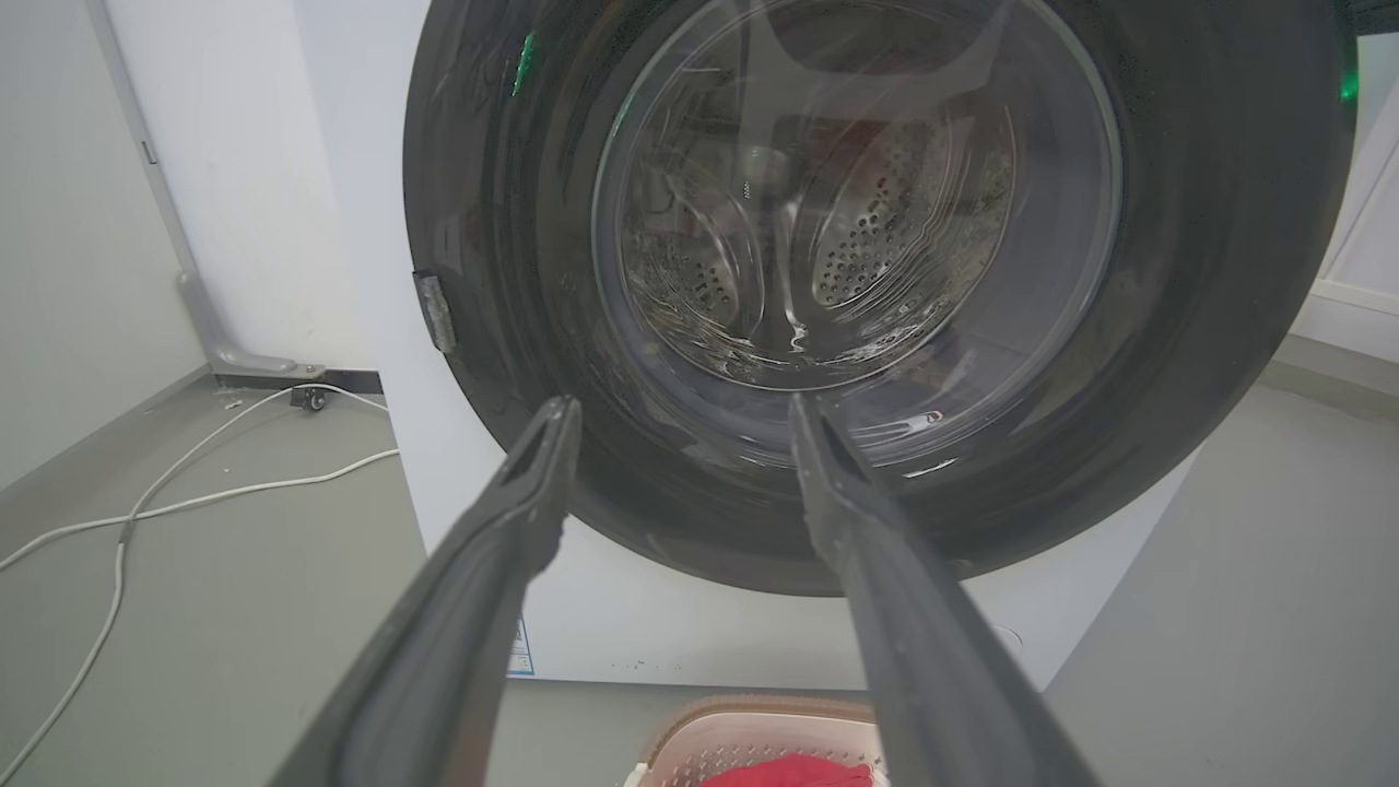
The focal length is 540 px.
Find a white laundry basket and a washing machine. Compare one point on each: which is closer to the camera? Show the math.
White laundry basket: pixel (740, 730), depth ≈ 41.7 cm
Washing machine: pixel (954, 214), depth ≈ 36.2 cm
Compare the depths: 36.2 < 41.7
Answer: washing machine
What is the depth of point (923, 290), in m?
0.395
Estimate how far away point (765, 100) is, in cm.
31.6
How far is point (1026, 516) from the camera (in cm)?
37.0
